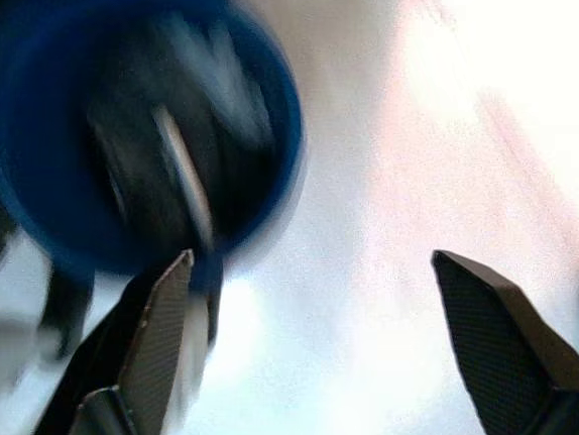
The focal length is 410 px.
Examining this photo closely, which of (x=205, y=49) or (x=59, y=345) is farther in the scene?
(x=59, y=345)

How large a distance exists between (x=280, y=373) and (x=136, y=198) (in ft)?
1.225

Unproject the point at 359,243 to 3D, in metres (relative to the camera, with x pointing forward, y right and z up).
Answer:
(0.669, 0.114, -0.042)

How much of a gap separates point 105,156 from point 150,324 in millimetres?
479

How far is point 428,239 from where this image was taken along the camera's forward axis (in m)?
0.675

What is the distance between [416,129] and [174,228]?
42.5cm

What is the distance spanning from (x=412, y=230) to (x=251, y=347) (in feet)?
1.060

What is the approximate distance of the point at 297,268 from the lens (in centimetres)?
66.3

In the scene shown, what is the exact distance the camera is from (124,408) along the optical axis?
6.9cm

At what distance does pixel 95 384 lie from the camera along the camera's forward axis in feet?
0.219

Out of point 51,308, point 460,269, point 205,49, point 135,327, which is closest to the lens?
point 135,327

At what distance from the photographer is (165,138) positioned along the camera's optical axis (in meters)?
0.492

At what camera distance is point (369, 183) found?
66.9 centimetres

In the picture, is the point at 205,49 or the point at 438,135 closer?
the point at 205,49

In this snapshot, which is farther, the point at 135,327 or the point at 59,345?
the point at 59,345

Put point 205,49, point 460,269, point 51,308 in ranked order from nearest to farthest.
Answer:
point 460,269, point 205,49, point 51,308

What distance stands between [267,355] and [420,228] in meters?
0.325

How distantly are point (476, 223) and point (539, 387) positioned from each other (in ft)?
2.184

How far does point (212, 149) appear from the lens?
20.22 inches

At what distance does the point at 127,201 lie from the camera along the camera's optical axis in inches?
19.91

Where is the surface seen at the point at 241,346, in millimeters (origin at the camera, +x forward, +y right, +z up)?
(663, -78, -208)

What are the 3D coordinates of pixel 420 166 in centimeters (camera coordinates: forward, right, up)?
(67.8, 21.5, 8.5)

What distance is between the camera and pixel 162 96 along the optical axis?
0.488m
